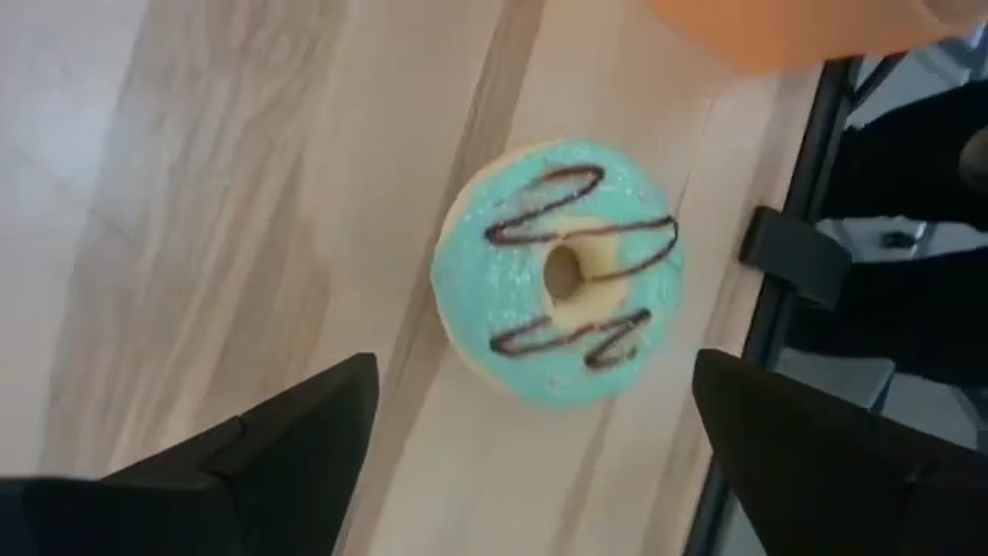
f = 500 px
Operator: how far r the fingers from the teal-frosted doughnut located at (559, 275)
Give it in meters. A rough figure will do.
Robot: About 0.08 metres.
